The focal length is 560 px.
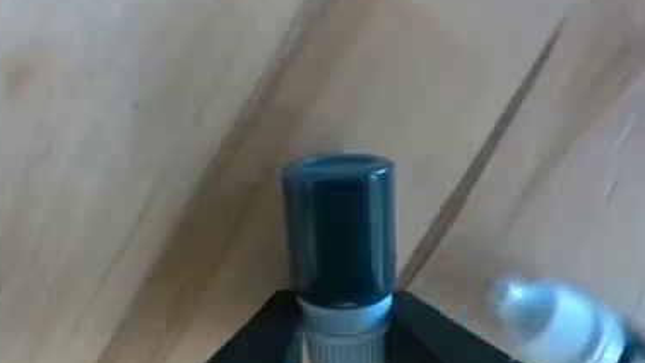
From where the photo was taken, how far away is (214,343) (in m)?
0.107

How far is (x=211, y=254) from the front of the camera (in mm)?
104

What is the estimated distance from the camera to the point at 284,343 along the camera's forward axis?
8.1 centimetres

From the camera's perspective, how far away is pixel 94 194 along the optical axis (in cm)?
9.8

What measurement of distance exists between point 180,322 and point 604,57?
3.86 inches

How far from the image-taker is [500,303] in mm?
105

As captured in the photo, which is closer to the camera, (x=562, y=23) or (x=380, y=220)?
(x=380, y=220)

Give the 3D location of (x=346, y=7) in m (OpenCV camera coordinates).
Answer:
(0.004, -0.031, 0.102)

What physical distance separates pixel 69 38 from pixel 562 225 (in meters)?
0.101

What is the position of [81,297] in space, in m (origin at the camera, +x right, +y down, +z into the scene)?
(-0.045, 0.021, 0.100)

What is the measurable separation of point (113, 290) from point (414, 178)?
0.200ft

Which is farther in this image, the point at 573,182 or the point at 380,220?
the point at 573,182

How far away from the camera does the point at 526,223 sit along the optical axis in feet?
0.382

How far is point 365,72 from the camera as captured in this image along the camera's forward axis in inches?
4.12

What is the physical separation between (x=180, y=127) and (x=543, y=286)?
7.4 centimetres

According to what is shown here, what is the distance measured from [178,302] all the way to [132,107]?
37mm

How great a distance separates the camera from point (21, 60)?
0.092m

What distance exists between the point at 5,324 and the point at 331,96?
2.86 inches

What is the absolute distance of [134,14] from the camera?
0.311 feet

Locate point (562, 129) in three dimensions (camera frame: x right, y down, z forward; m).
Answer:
(0.048, -0.010, 0.115)
